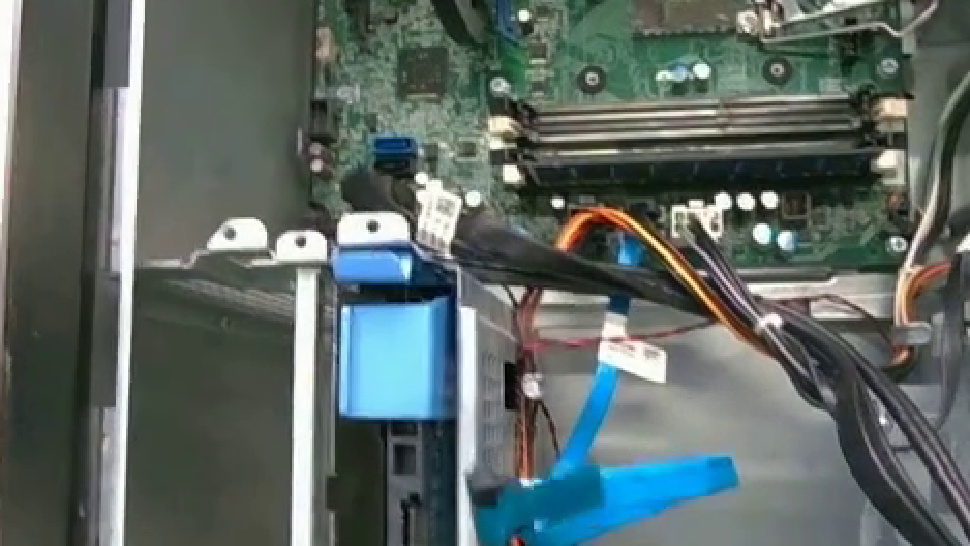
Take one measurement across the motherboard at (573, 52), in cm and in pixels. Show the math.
True span ≈ 24.1 cm
Edge pixels: (315, 52), (902, 52)
Span in pixels = 902 − 315 = 587 px
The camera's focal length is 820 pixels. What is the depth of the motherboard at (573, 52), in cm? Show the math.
Distance = focal length × true span ÷ span in pixels = 820 × 24.1 ÷ 587 = 33.7 cm
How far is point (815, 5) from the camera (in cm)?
32.9
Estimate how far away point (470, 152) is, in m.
0.339
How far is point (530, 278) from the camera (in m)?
0.274
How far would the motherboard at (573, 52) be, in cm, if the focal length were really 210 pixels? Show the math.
Distance = focal length × true span ÷ span in pixels = 210 × 24.1 ÷ 587 = 8.6 cm
